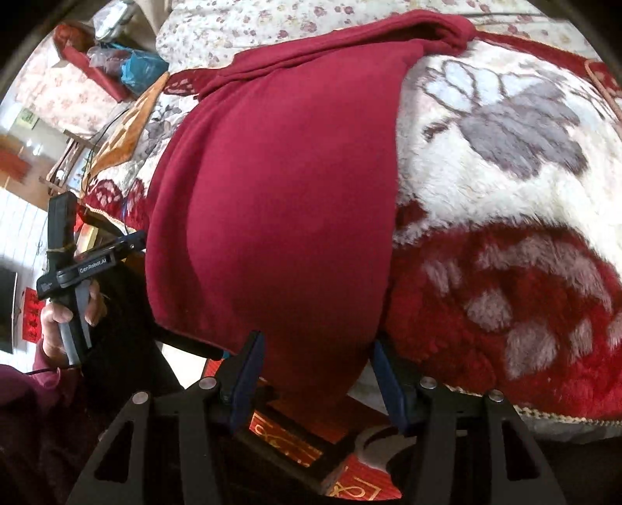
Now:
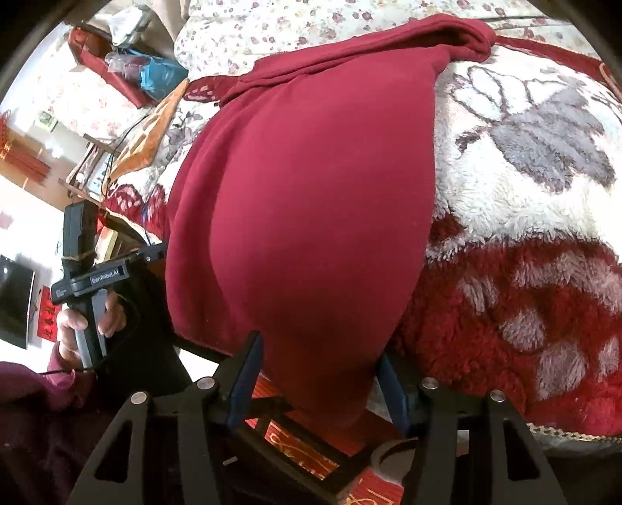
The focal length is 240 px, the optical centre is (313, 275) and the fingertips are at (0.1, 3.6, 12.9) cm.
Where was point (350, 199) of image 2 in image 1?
[318, 189]
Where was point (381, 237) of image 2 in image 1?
[347, 224]
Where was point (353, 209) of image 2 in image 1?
[321, 198]
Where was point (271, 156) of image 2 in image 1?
[245, 150]
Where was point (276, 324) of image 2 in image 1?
[258, 314]
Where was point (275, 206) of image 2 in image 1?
[249, 198]
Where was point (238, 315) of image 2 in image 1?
[217, 305]
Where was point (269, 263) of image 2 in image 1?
[245, 253]
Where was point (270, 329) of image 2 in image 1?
[252, 319]
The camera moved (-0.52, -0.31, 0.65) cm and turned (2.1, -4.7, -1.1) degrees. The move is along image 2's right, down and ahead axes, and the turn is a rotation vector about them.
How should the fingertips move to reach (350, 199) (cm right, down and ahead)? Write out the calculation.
Match in image 1: (318, 189)
Lens distortion: too large to triangulate
Estimated depth ≈ 11.9 cm
Right of the camera = (x − centre x) × depth / focal length = (350 − 313) × 11.9 / 240 = 1.8 cm
Down from the camera = (y − centre y) × depth / focal length = (199 − 275) × 11.9 / 240 = -3.8 cm
Offset = (right, down, depth) − fingertips = (1.8, -3.8, 11.9) − (0.1, 3.6, 12.9) = (1.7, -7.4, -1.0) cm
Is that point where the fingertips would close? no
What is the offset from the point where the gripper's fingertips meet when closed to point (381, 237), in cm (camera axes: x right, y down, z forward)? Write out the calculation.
Match in image 1: (347, 224)
Lens distortion: too large to triangulate
Estimated depth ≈ 11.0 cm
Right of the camera = (x − centre x) × depth / focal length = (381 − 313) × 11.0 / 240 = 3.1 cm
Down from the camera = (y − centre y) × depth / focal length = (237 − 275) × 11.0 / 240 = -1.7 cm
Offset = (right, down, depth) − fingertips = (3.1, -1.7, 11.0) − (0.1, 3.6, 12.9) = (3.0, -5.3, -1.9) cm
Is that point where the fingertips would close? no
